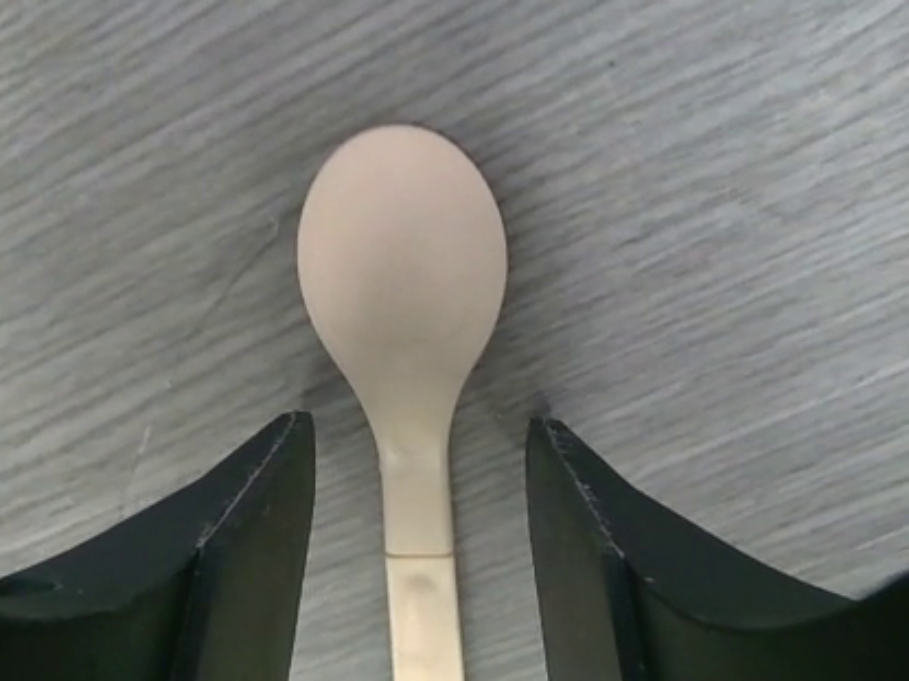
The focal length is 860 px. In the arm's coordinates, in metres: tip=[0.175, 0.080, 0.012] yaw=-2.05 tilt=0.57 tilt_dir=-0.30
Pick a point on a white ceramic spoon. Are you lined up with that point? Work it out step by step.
White ceramic spoon: pixel (401, 241)
Spot straight below the gripper: (416, 442)
Error right in the picture ≈ -0.001 m
Error up in the picture ≈ 0.037 m
Picture right, in the arm's axes = (cos(yaw), sin(yaw)) = (cos(-2.05), sin(-2.05)) = (-0.461, -0.887)
Picture up, in the arm's axes = (-sin(yaw), cos(yaw)) = (0.887, -0.461)
Move = error right × picture right + error up × picture up = -0.001 × (-0.461, -0.887) + 0.037 × (0.887, -0.461) = (0.033, -0.016) m
Goal = tip + move = (0.175, 0.080) + (0.033, -0.016) = (0.208, 0.064) m
Distance to move = √(0.033² + (-0.016)²) = 0.037 m
Lined up (within 0.02 m)? 0.037 ≥ 0.02, so no
